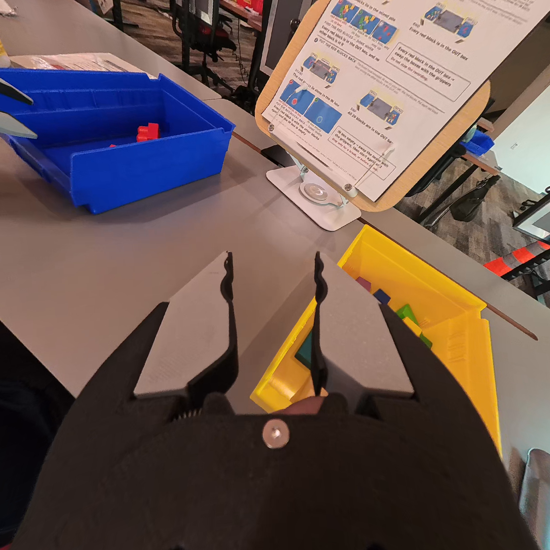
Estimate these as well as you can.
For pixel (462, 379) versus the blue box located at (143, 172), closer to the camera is pixel (462, 379).
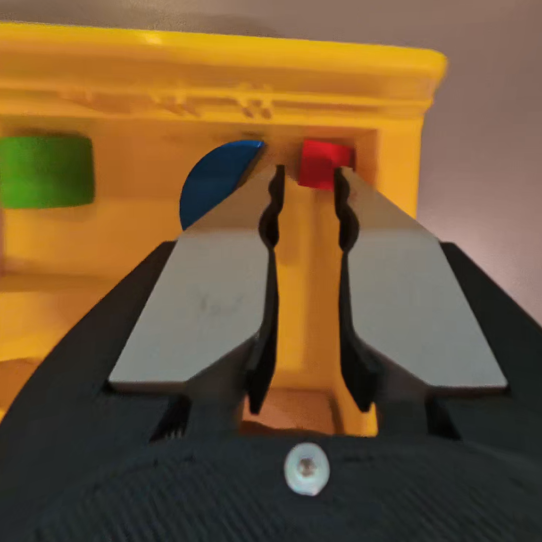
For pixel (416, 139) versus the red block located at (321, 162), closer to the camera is pixel (416, 139).
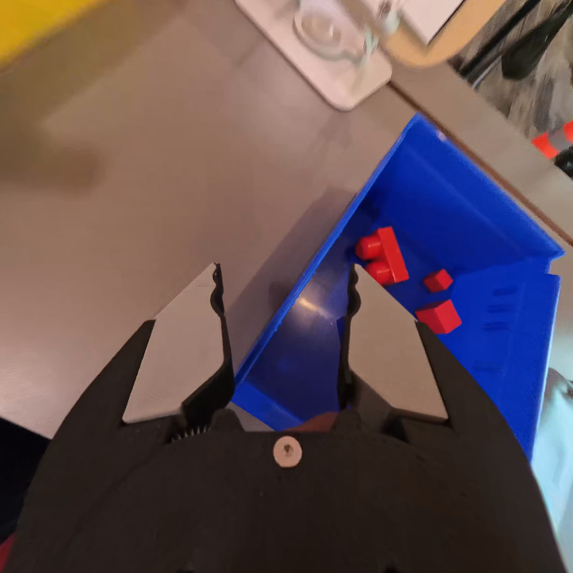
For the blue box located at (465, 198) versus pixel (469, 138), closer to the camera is the blue box located at (465, 198).
